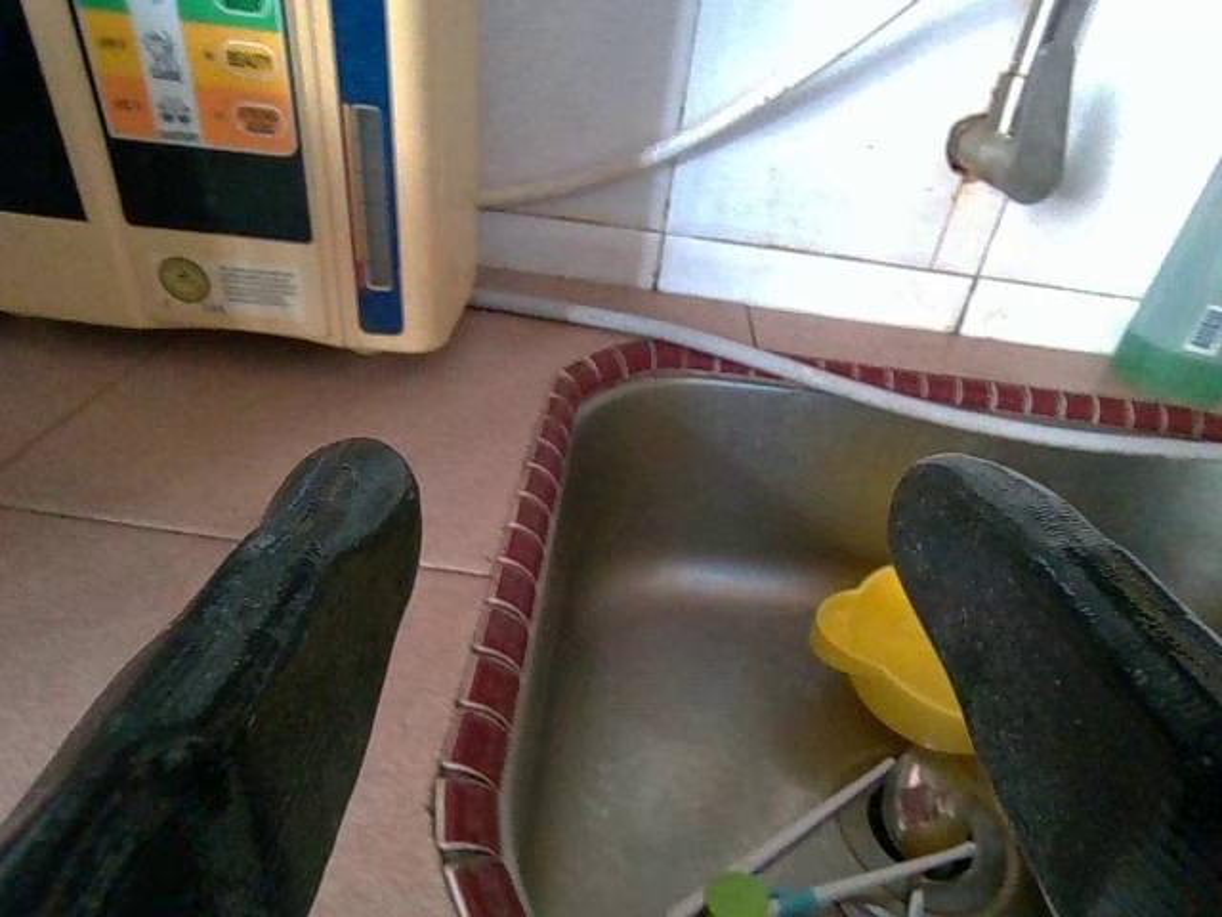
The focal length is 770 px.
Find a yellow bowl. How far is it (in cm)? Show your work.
Location: (867, 635)
Edge pixels: (845, 592), (922, 746)
Apparent size = sqrt((922 - 845)**2 + (746 - 592)**2) = 172 px
Physical size ~ 8.5 cm
Depth = focal length * physical size / apparent size = 770 * 8.5 / 172 = 38.1 cm
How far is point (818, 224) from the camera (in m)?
0.451
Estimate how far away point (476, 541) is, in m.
0.271
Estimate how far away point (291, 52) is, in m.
0.260
